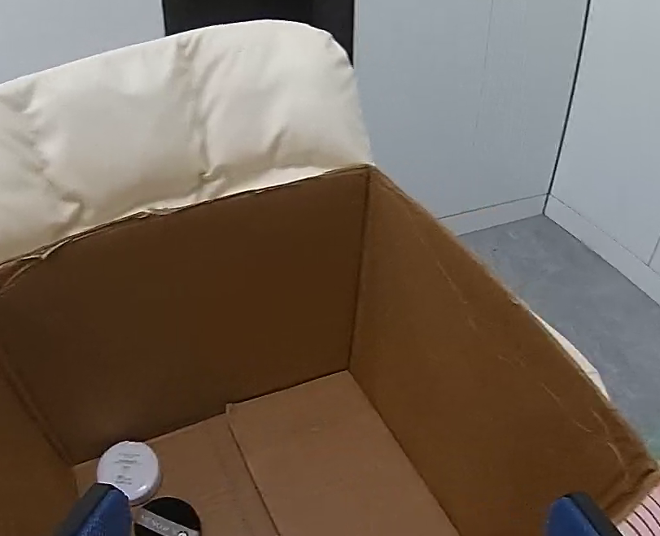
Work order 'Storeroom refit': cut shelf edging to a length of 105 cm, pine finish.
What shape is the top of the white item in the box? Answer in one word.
Round

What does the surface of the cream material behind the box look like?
It looks puffy and padded, with creases and wrinkles.

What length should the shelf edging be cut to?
The shelf edging should be cut to 105 cm.

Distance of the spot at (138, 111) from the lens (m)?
roughly 0.456 meters

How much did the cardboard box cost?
I can't tell what the box cost from a photo.

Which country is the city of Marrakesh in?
Marrakesh is in Morocco.

